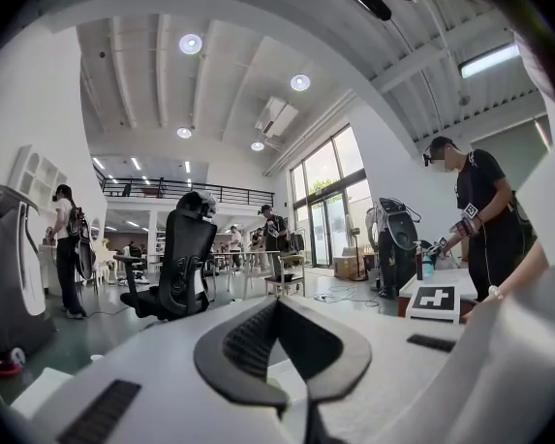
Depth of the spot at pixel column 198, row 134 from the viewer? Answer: Approximately 5.60 m
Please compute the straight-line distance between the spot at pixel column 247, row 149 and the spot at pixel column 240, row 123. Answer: Approximately 1.64 m
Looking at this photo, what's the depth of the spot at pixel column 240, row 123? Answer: Approximately 5.40 m
